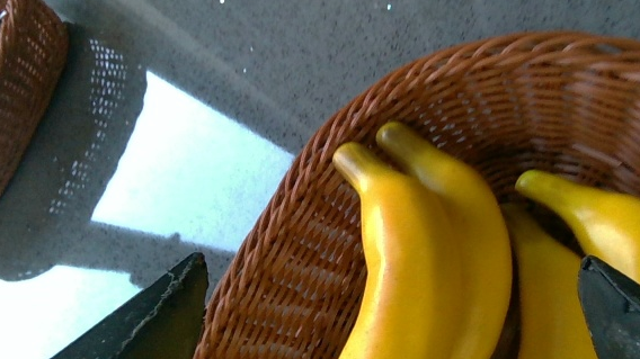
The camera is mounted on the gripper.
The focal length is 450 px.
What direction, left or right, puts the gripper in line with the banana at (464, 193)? right
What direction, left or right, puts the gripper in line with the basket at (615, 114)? right
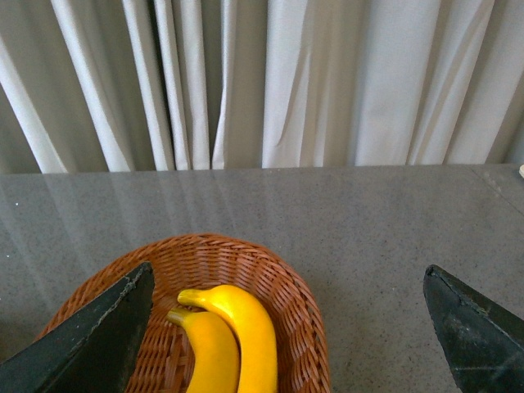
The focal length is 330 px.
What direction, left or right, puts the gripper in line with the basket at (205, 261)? left
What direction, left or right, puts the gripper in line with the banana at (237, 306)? left
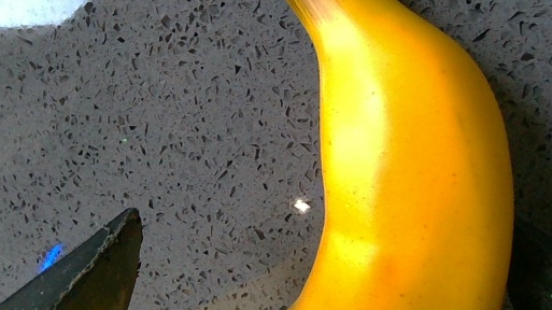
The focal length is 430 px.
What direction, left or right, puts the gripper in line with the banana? right
